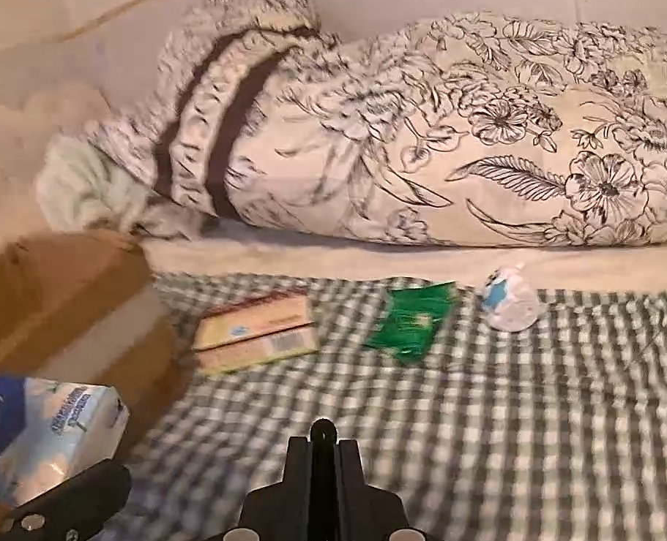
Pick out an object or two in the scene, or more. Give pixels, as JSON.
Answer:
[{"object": "box", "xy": [58, 298]}]

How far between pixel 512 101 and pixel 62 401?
0.530m

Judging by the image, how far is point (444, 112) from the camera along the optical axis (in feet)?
1.622

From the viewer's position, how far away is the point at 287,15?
782 millimetres

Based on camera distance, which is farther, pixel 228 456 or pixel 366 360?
pixel 366 360

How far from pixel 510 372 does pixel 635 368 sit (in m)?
0.107

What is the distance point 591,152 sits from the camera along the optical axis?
44.3 centimetres

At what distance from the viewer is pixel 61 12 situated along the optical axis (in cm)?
136.7

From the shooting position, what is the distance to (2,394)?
0.140 metres

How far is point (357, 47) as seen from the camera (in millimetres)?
818

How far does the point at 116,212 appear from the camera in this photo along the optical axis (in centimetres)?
68.3

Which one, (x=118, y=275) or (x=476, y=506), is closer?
(x=476, y=506)

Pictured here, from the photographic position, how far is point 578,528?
7.83 inches

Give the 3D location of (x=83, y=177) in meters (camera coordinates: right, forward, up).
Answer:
(-0.428, 0.687, 0.175)

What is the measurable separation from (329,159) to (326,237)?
136mm

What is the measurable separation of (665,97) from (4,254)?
85.2cm

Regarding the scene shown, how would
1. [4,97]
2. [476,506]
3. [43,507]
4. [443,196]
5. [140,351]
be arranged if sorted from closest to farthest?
1. [43,507]
2. [476,506]
3. [140,351]
4. [443,196]
5. [4,97]

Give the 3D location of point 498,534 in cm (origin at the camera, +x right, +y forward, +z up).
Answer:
(9.6, 21.1, -14.6)
